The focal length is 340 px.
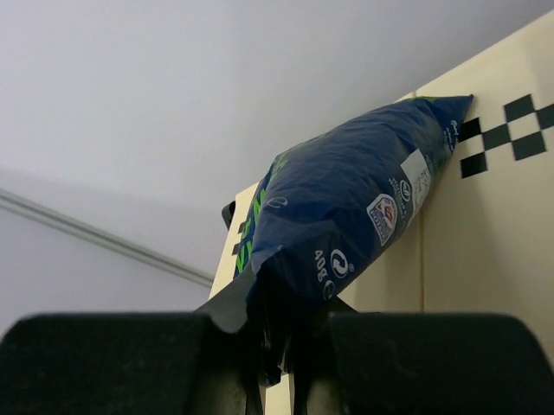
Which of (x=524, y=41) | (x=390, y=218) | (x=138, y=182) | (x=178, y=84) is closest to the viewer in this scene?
(x=390, y=218)

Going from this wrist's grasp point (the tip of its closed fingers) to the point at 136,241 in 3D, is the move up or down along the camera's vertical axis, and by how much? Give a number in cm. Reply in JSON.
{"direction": "down", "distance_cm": 5.7}

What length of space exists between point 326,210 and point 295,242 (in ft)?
0.055

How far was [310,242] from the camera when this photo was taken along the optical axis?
0.092 m

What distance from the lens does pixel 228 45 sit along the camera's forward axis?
33.4 cm

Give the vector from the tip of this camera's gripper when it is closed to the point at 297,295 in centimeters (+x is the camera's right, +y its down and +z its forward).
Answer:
(0.6, 0.3, -5.9)

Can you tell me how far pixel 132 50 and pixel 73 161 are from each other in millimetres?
297

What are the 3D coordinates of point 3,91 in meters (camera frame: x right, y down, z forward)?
(-0.371, -0.161, 0.449)

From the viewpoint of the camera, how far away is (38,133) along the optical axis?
0.517 meters

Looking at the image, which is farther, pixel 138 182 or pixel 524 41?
pixel 138 182

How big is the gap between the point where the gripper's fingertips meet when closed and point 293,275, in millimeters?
62

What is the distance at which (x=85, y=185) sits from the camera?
636mm

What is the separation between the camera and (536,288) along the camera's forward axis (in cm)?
12.8

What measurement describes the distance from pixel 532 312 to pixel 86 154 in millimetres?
599

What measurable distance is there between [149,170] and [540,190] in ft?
1.723

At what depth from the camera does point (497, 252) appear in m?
0.145

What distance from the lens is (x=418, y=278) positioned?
170mm

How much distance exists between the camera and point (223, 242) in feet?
2.444

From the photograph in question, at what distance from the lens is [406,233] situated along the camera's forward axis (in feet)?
0.616

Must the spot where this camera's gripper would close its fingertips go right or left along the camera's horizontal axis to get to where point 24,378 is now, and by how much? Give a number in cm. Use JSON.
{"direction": "left", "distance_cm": 2.1}

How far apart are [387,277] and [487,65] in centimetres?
13.6

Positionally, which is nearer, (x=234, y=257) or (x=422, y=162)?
(x=422, y=162)

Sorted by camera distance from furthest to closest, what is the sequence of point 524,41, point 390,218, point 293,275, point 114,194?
point 114,194
point 524,41
point 390,218
point 293,275

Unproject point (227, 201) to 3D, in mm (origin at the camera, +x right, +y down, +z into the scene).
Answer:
(-92, -18, 586)

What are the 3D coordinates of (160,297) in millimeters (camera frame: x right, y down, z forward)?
(-315, 228, 888)

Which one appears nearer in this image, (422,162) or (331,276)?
(331,276)

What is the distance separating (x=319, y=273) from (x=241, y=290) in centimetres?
2.2
